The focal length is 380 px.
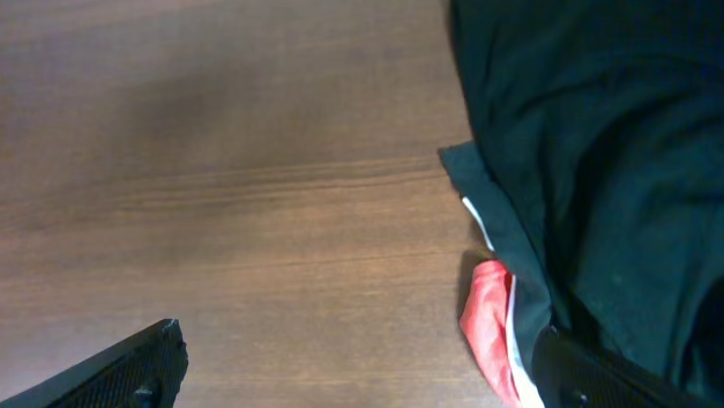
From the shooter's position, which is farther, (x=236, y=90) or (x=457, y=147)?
(x=236, y=90)

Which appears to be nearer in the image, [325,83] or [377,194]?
[377,194]

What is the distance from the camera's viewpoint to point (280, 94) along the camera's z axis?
425mm

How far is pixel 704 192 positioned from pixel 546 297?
0.15m

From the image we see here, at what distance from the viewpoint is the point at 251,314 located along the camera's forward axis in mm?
355

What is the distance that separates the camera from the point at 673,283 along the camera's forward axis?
0.916ft

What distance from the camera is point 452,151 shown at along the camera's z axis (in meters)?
0.37

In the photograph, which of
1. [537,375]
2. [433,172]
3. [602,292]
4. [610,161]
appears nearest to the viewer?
[537,375]

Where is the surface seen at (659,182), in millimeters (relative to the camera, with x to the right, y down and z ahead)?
(236, -17, 295)

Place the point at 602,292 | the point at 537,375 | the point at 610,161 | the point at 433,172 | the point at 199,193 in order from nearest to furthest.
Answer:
the point at 537,375 < the point at 602,292 < the point at 610,161 < the point at 433,172 < the point at 199,193

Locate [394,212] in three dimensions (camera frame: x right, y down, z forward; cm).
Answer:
(3.1, 0.8, 36.4)

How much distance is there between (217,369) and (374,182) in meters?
0.23

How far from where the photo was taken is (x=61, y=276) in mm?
396

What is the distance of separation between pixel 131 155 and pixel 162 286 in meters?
0.16

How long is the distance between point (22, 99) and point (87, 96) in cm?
9.5

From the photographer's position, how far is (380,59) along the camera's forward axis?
419mm

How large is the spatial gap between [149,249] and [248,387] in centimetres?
17.8

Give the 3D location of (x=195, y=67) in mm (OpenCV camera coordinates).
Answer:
(-204, -167, 454)

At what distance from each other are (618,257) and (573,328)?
0.210 feet

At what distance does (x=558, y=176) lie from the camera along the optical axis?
325 millimetres

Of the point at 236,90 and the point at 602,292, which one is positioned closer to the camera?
the point at 602,292

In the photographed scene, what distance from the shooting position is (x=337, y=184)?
382 mm

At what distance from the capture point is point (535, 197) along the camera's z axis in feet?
1.07
